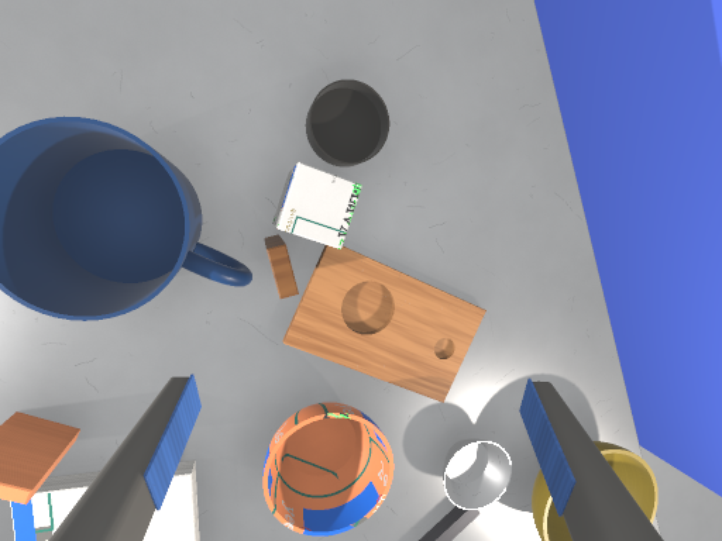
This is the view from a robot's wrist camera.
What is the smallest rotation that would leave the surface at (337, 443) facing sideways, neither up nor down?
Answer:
90 deg
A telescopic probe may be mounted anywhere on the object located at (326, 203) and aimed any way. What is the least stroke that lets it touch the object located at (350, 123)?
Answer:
1.5 cm
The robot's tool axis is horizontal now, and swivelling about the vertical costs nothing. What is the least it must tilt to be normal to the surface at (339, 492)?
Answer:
27 deg
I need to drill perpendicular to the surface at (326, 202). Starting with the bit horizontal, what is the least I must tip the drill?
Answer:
90 deg
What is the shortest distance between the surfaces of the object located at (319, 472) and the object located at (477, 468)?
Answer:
5.3 cm
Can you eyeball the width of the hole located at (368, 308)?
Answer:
4.0 cm
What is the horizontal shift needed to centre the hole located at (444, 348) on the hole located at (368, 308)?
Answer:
7.0 cm
